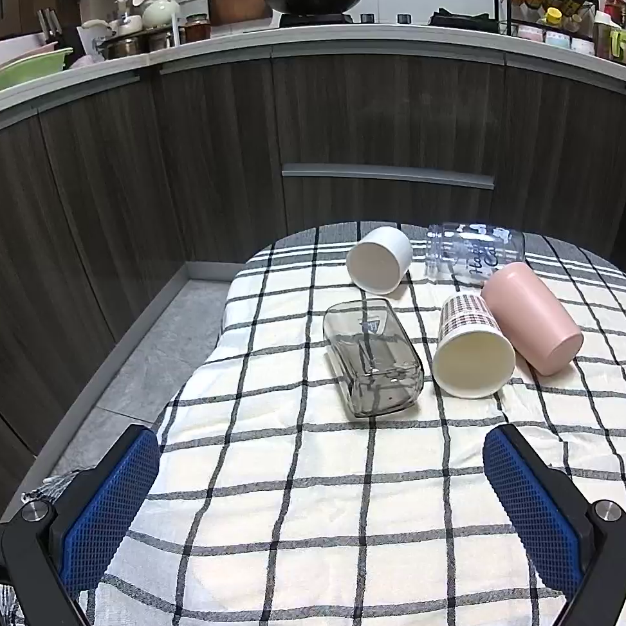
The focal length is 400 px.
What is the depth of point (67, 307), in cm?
80.5
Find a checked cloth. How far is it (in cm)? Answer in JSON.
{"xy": [326, 523], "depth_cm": 25.2}
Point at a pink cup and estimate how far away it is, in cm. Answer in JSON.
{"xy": [532, 317], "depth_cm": 34.3}
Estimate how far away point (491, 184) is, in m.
0.963
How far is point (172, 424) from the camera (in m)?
0.326
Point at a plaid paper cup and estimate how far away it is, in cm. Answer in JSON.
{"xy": [471, 346], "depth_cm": 31.4}
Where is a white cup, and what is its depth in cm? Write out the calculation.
Position in the image: (379, 267)
Opposite edges: (359, 287), (402, 231)
Span in the image = √((402 - 359)² + (287 - 231)²) = 71 px
True span ≈ 8.6 cm
Depth = focal length × true span / span in the image = 400 × 8.6 / 71 = 48.5 cm
